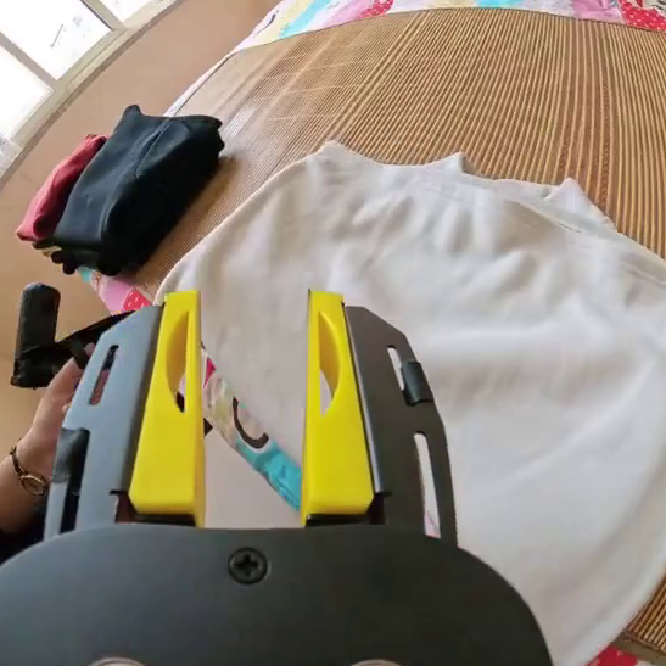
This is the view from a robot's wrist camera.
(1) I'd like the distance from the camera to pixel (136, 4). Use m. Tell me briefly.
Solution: The range from the camera to pixel (136, 4) is 1.170 m.
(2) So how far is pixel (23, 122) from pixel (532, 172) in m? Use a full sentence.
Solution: Measured point to point, pixel (23, 122) and pixel (532, 172) are 2.084 m apart.
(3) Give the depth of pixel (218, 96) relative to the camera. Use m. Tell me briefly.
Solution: The camera's distance to pixel (218, 96) comes out to 0.895 m.
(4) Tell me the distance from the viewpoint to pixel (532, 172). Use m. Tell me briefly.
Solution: The image puts pixel (532, 172) at a depth of 0.381 m.
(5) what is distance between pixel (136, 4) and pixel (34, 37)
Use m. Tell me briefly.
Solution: The estimated distance from pixel (34, 37) to pixel (136, 4) is 0.679 m.
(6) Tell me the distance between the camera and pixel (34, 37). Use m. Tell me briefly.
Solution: Along the camera's viewing axis, pixel (34, 37) is 0.835 m out.
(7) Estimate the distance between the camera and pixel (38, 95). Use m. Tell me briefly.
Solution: The camera is separated from pixel (38, 95) by 1.007 m.
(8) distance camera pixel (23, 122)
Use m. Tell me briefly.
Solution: From the lens, pixel (23, 122) is about 1.001 m away.
